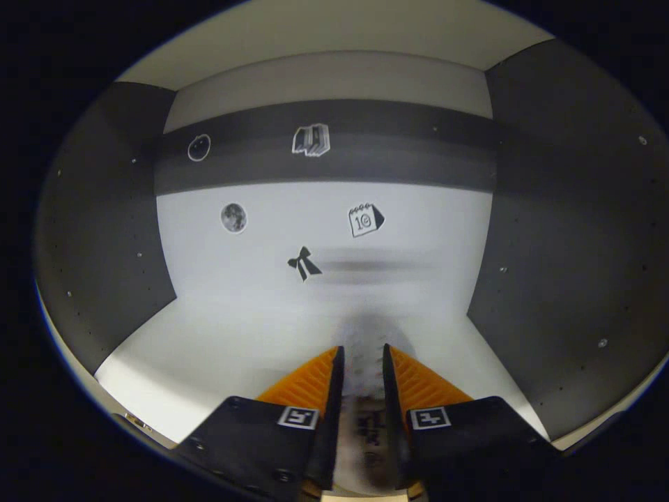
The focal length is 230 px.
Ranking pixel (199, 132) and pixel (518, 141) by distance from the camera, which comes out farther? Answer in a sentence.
Pixel (199, 132) sits farther back.
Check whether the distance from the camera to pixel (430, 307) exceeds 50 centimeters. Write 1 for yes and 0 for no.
0
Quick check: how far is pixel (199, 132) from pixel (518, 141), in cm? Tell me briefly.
Straight line: 39.1 centimeters.
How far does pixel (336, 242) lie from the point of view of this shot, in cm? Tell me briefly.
Somewhere near 25.7 centimeters.
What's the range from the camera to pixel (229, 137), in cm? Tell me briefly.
22.5 centimeters, roughly.
